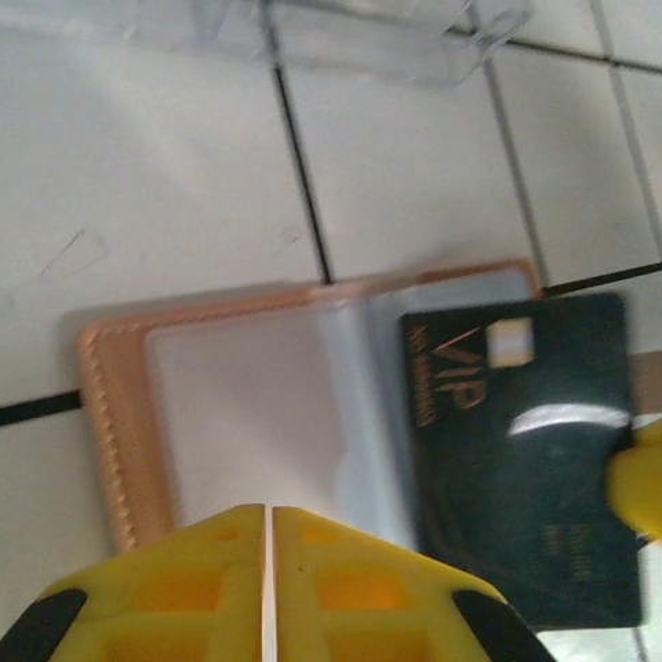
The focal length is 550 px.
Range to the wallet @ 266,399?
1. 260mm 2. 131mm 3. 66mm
2
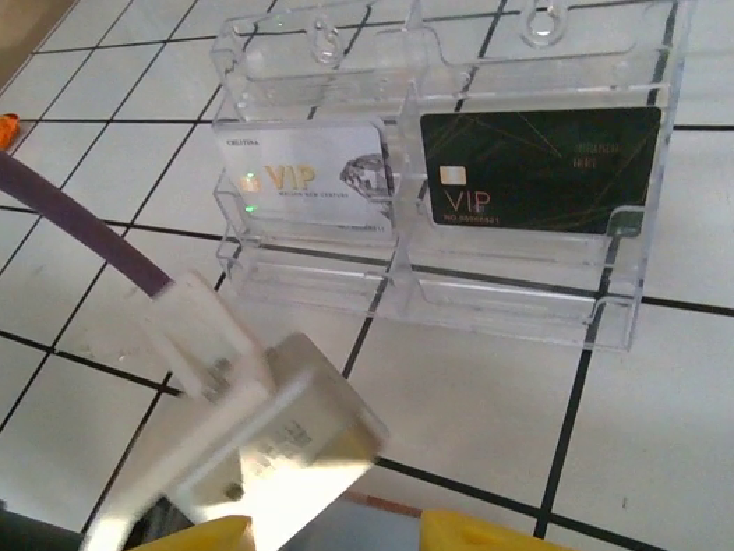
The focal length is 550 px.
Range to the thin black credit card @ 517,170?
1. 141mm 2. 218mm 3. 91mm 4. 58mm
2
